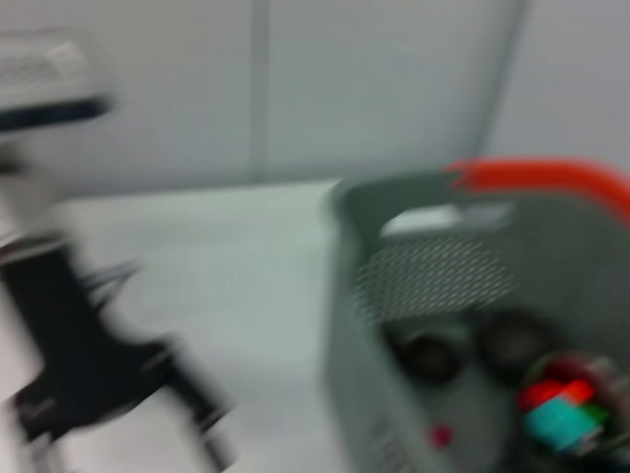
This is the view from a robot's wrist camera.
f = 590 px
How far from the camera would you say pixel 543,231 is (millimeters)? 513 mm
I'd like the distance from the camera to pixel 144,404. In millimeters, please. 482 mm
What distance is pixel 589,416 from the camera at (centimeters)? 43 cm
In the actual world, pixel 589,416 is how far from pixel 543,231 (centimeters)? 16 cm
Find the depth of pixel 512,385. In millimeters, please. 524 mm
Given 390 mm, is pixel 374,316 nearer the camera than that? no
